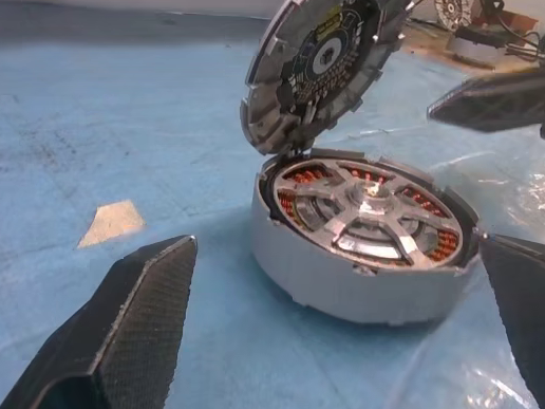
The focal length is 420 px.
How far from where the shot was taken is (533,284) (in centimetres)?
7.7

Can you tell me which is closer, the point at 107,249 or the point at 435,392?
the point at 435,392

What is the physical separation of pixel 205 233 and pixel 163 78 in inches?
8.34

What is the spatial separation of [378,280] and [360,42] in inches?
3.72

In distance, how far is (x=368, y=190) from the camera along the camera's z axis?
0.167 meters

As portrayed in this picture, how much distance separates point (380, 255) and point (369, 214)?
2.0cm

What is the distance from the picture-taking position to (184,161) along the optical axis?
235 mm

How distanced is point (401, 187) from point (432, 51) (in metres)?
0.612

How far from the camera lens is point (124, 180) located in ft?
0.688

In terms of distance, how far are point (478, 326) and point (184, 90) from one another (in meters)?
0.271

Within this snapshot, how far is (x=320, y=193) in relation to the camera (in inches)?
6.45

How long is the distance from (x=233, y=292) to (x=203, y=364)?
3.3cm

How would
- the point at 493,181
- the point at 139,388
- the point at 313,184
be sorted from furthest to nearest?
the point at 493,181 → the point at 313,184 → the point at 139,388

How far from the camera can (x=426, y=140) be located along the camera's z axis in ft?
1.082

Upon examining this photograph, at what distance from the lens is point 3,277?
5.74 inches

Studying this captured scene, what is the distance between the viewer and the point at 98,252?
0.164 m

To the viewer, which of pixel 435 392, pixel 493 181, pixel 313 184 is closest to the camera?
pixel 435 392

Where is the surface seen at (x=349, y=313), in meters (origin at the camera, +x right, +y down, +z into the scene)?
(0.025, 0.036, 0.137)

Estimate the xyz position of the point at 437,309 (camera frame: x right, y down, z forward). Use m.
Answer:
(0.057, 0.036, 0.141)

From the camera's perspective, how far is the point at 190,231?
182mm

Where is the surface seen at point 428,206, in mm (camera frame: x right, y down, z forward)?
(65, 1, 172)

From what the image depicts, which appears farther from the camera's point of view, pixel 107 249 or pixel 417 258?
pixel 107 249
